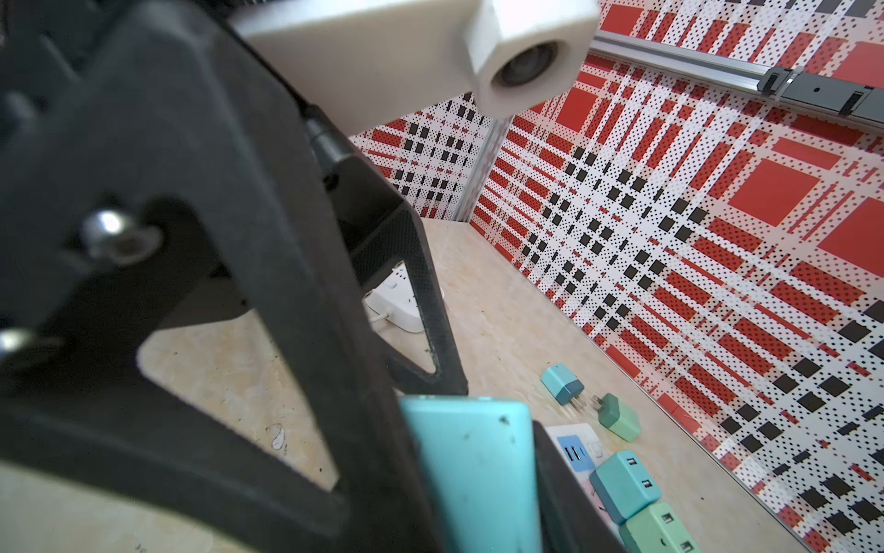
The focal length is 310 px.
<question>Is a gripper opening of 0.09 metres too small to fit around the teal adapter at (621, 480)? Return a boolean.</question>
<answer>False</answer>
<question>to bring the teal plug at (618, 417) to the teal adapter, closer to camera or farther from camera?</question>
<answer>Closer</answer>
